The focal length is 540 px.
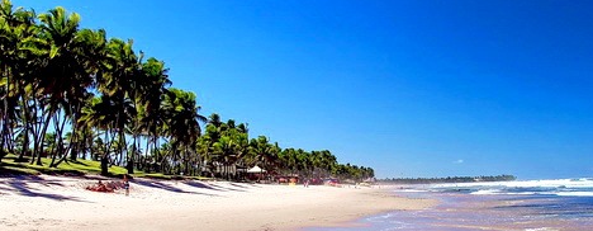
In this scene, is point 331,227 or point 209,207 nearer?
point 331,227

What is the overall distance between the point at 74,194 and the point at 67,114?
34.4 m

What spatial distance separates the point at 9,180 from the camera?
2786 centimetres

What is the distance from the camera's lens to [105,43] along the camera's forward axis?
5109 cm

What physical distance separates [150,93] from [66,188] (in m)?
33.1

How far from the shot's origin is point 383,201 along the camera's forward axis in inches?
1856

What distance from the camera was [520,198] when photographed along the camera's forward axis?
48.7 m

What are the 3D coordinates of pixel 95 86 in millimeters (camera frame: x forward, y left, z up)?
(53201, 19638, 2819)

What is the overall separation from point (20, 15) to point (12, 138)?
117 ft

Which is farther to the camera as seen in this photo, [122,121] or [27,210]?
[122,121]

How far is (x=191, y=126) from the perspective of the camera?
7726 centimetres

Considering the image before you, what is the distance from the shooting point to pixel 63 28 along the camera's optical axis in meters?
43.4

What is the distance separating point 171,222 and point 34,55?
30.0 m

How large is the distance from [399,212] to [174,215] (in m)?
14.3

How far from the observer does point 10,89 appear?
154 feet

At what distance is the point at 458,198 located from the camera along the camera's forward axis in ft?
172

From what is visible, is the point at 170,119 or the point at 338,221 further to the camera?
the point at 170,119

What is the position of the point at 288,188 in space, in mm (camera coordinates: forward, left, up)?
(76976, 1147, -10202)

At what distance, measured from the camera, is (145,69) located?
59055mm

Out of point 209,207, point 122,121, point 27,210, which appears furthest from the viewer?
point 122,121

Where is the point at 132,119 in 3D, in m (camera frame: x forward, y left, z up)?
(67.74, 20.39, -0.51)

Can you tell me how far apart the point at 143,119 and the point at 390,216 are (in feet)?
157

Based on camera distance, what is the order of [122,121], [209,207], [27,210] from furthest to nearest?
[122,121] → [209,207] → [27,210]
